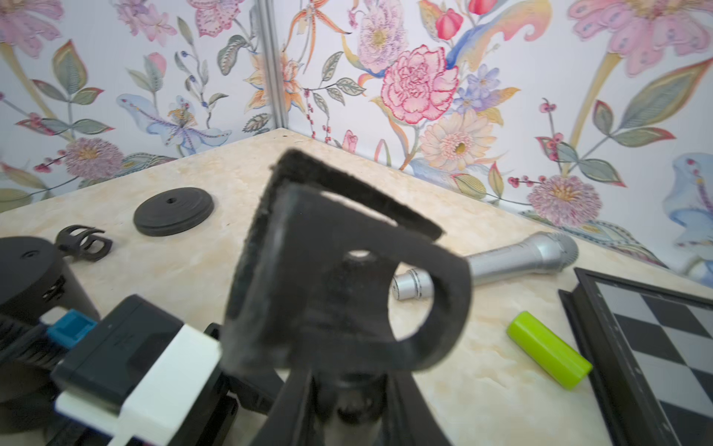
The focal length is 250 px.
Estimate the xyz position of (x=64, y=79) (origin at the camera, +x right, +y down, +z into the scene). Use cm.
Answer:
(-51.7, -22.8, 45.3)

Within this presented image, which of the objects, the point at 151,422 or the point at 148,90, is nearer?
the point at 151,422

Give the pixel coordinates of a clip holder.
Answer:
[339,271]

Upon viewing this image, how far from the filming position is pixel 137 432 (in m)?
0.09

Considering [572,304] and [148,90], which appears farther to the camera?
[148,90]

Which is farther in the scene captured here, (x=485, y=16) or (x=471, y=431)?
(x=485, y=16)

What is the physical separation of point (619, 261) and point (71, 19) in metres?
0.95

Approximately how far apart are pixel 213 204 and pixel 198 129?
0.32m

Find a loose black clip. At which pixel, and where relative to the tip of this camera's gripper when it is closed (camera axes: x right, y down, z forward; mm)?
[84,244], offset (-360, -12, 244)

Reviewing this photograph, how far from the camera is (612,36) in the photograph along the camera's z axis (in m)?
0.31

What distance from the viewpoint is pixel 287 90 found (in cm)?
73.5

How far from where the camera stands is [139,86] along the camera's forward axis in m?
0.53

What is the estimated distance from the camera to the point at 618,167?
349 millimetres

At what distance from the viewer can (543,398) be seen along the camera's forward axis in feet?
0.72

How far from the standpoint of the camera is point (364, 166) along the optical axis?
1.849ft

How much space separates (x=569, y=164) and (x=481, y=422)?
37.0 centimetres

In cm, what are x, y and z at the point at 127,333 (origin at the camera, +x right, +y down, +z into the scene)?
(-8.4, 4.3, 9.5)

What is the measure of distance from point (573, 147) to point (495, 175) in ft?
0.37

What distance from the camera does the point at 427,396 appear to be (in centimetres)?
21.7
